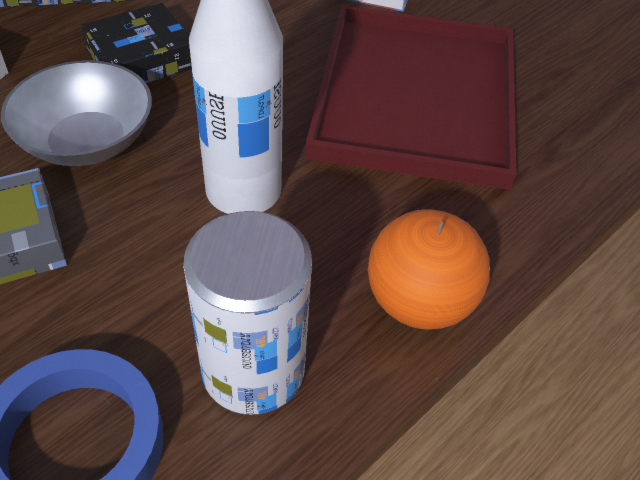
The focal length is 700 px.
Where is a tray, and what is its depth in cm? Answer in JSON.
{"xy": [418, 98], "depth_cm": 63.1}
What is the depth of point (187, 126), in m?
0.596
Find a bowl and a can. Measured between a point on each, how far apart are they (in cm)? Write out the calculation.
Bowl: at (77, 112), depth ~ 59.3 cm
Can: at (250, 308), depth ~ 34.0 cm
Offset across the image ~ 22.3 cm
Depth offset = 59.3 - 34.0 = 25.3 cm
Distance = sqrt(offset across the image**2 + depth offset**2) = sqrt(22.3**2 + 25.3**2) = 33.7 cm
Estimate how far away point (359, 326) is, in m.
0.478
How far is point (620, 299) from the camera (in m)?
1.296
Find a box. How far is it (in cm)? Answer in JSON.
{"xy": [140, 42], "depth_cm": 62.1}
